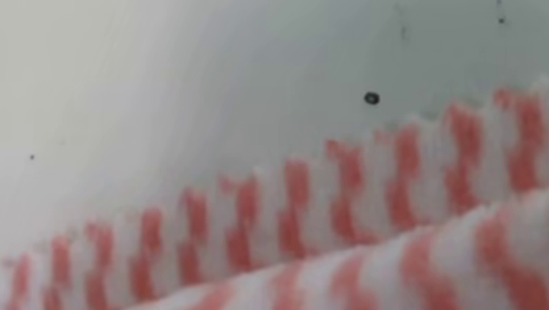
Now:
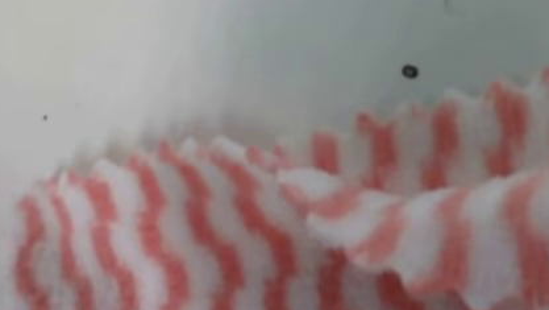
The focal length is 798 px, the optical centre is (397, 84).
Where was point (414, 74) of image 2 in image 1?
[375, 100]
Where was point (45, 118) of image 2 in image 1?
[33, 156]
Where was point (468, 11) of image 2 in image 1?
[422, 40]
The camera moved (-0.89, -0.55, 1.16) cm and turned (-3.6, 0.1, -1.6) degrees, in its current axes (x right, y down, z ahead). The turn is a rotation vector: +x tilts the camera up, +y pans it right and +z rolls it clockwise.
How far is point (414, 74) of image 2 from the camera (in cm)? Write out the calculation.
Match in image 1: (375, 100)
Lens distortion: small
Corrected for the turn = (375, 100) rotated by (3.6, -0.1, 1.6) degrees = (374, 49)
Disparity in x = 374 - 414 = -40 px
Pixels from centre = 374 - 397 = -23 px
Depth = (focal length · move right - pixels from centre · move ahead) / disparity = (798 · (-0.89) - (-23) · 1.16) / (-40) = (-710.22 - (-26.68)) / (-40) = -683.54 / (-40) = 17.1 cm
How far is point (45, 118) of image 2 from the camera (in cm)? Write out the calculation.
Match in image 1: (33, 156)
Lens distortion: small
Corrected for the turn = (33, 156) rotated by (3.6, -0.1, 1.6) degrees = (31, 96)
Disparity in y = 96 - 118 = -22 px
Pixels from centre = 96 - 84 = 12 px
Depth = (focal length · move down - pixels from centre · move ahead) / disparity = (798 · (-0.55) - 12 · 1.16) / (-22) = (-438.9 - 13.92) / (-22) = -452.82 / (-22) = 20.6 cm
